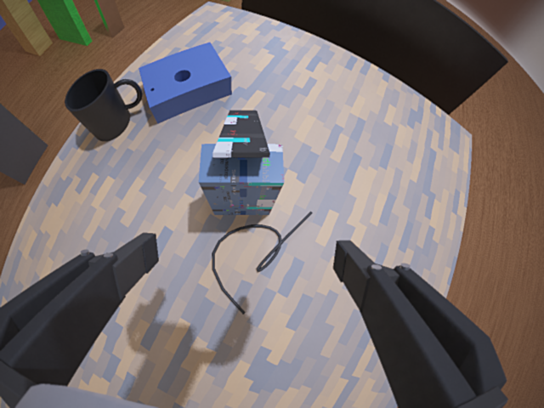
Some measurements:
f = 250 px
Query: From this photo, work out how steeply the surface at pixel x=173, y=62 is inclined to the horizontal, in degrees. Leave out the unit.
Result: 0
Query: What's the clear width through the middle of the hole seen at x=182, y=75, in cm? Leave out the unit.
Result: 3.0
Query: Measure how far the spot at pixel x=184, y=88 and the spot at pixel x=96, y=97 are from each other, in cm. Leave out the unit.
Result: 18.2
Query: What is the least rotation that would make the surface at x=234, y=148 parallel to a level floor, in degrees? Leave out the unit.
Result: 44
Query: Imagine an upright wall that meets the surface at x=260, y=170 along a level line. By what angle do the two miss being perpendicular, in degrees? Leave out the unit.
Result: 0
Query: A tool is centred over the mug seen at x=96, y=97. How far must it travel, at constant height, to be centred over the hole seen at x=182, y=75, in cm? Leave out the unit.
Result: 15.9
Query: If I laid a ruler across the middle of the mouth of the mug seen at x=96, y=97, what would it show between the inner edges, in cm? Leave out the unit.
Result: 8.1
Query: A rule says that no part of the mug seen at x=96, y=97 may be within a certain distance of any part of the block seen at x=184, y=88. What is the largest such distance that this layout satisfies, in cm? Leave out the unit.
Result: 0.5
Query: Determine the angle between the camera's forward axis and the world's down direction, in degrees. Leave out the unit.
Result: 16
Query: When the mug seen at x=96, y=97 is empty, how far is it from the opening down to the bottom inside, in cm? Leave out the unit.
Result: 10.2
